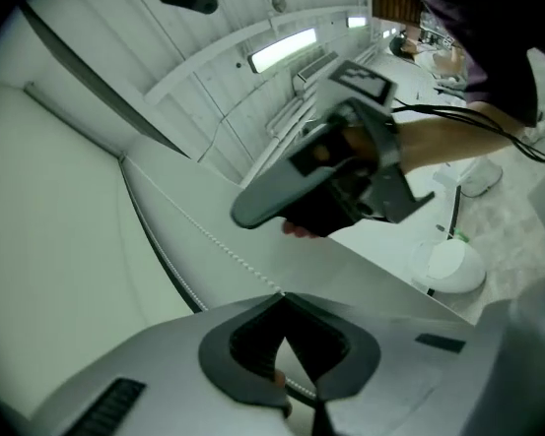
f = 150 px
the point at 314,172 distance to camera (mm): 103
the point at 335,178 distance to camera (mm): 121
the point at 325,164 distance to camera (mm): 106
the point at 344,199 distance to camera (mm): 132
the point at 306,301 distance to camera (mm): 85
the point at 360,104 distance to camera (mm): 86
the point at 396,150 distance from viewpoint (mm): 89
